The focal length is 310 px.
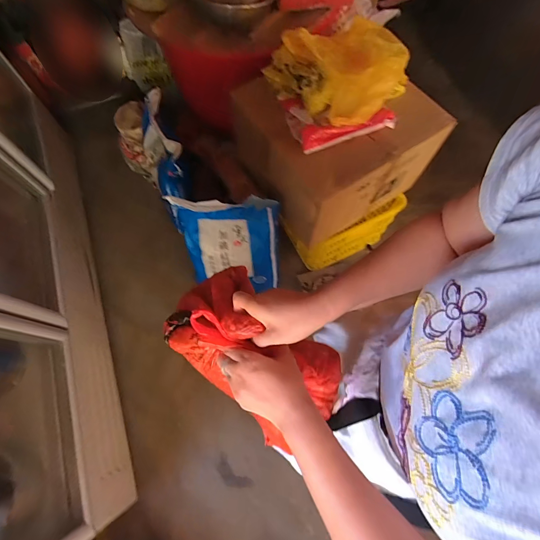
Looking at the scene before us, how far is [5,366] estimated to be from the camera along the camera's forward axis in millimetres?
896

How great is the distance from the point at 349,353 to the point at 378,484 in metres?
0.217

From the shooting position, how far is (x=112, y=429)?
43.79 inches

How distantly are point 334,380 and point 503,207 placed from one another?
331mm

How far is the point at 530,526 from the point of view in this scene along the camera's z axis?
184 millimetres

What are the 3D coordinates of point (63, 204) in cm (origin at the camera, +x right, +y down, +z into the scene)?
(-98.7, -31.2, 142.8)

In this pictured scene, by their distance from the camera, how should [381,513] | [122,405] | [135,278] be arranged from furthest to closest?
[135,278]
[122,405]
[381,513]

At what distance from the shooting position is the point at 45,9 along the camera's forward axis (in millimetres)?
1349

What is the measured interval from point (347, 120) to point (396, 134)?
160 mm

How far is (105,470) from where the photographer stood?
993mm

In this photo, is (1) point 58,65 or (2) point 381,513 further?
(1) point 58,65

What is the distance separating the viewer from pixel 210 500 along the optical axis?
3.823 ft

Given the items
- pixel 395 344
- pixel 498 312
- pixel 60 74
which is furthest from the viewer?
pixel 60 74

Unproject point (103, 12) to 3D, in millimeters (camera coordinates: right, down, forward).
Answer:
(-771, -1188, 1375)

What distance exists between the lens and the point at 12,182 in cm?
105.8

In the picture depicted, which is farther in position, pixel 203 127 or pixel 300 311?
pixel 203 127

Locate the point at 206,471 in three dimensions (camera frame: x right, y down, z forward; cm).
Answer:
(-24.5, 76.6, 119.6)

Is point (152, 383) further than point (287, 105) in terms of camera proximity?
Yes

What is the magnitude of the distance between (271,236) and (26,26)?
1635 millimetres

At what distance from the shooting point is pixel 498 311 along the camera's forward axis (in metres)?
0.239

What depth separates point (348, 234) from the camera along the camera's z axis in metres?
1.308

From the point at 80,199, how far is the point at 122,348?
84.4 cm

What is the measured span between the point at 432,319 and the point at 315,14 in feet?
4.069
